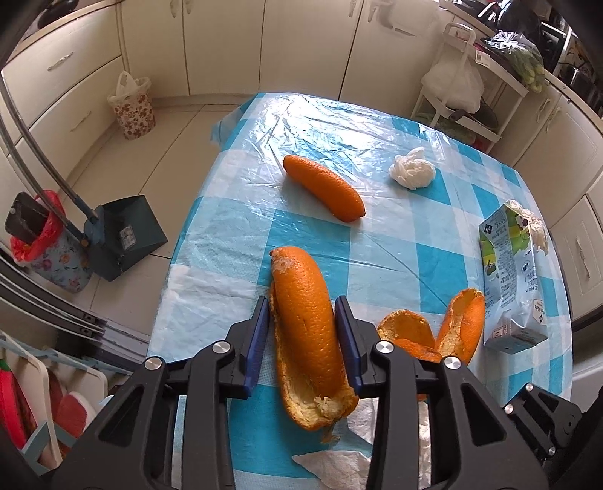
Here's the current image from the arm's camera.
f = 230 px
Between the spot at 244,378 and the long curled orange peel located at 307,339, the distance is 4 centimeters.
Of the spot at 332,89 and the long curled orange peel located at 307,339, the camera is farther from the spot at 332,89.
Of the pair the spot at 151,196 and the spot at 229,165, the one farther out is the spot at 151,196.
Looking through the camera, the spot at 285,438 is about 9 centimeters away.
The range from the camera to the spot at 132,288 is 51 centimeters.
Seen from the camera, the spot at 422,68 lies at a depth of 66 centimeters.
